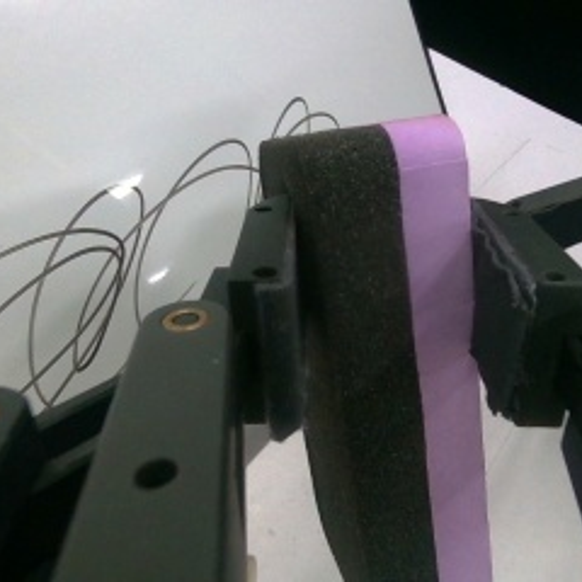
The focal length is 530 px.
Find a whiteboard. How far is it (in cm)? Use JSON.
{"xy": [25, 107], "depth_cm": 14.1}
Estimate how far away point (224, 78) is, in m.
0.18
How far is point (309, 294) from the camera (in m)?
0.10
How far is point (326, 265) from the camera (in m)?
0.10
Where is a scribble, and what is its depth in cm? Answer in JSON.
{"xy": [122, 248], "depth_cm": 16.1}
